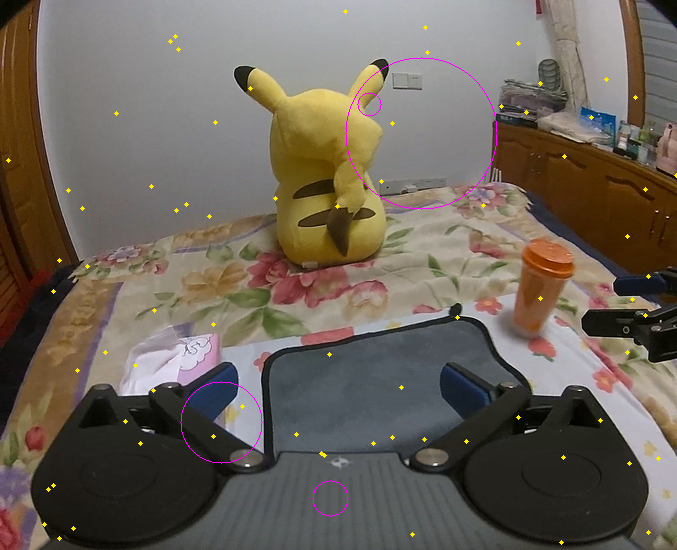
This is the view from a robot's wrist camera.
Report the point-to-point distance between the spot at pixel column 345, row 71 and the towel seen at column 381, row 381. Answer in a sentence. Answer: The 3D distance between the spot at pixel column 345, row 71 and the towel seen at column 381, row 381 comes to 151 centimetres.
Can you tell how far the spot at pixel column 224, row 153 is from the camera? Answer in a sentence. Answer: From the lens, the spot at pixel column 224, row 153 is about 135 centimetres away.
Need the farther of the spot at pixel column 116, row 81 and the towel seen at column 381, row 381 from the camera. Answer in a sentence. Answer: In this photo, of the spot at pixel column 116, row 81 and the towel seen at column 381, row 381, the more distant one is the spot at pixel column 116, row 81.
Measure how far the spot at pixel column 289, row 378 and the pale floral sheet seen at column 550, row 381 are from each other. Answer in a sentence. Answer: The straight-line distance between the spot at pixel column 289, row 378 and the pale floral sheet seen at column 550, row 381 is 35 centimetres.
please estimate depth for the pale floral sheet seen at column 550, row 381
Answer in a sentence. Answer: The distance from the camera to the pale floral sheet seen at column 550, row 381 is 34 centimetres.
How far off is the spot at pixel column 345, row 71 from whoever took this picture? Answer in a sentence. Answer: Looking through the camera, the spot at pixel column 345, row 71 is about 128 centimetres away.
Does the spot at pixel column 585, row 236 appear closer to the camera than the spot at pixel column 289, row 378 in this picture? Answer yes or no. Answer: no
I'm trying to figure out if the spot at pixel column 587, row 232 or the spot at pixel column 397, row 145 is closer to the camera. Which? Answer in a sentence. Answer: Measured from the camera, the closer of the spot at pixel column 587, row 232 and the spot at pixel column 397, row 145 is the spot at pixel column 587, row 232.
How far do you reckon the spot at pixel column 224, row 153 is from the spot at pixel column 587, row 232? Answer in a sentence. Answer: The estimated distance from the spot at pixel column 587, row 232 to the spot at pixel column 224, row 153 is 179 centimetres.
